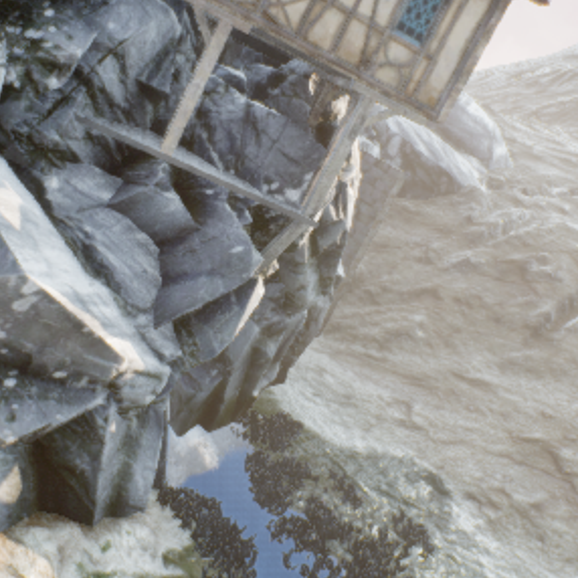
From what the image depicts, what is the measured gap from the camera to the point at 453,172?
40.3 meters

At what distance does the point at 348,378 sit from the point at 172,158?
14141 mm

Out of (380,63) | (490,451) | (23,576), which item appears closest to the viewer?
(23,576)

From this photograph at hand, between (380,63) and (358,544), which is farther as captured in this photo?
(358,544)

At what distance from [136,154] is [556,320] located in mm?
24185

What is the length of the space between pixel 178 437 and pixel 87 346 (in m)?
7.25

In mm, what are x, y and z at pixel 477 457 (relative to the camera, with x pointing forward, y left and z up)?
(21757, -6053, -5221)

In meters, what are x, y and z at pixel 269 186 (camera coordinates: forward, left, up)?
(14.03, 0.42, 2.31)

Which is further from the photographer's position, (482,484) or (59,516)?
(482,484)

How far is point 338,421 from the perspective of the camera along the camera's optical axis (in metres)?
21.7

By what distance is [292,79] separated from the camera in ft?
53.0

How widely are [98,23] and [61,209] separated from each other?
140 inches

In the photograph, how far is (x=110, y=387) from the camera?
11747mm

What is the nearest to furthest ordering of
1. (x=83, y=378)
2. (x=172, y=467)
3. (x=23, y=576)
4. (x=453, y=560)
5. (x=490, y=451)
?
(x=23, y=576), (x=83, y=378), (x=172, y=467), (x=453, y=560), (x=490, y=451)

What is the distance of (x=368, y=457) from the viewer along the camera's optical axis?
20.3 meters

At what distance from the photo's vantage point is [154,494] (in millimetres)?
14902

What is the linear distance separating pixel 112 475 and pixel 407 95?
9.39 meters

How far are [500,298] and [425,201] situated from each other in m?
9.70

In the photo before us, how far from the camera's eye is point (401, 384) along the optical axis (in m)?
25.1

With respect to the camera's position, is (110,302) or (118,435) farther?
(118,435)

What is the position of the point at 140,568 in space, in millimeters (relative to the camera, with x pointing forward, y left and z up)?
(11758, 2531, -4645)

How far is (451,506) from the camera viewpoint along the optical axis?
63.1 feet

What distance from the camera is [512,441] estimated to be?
75.4ft
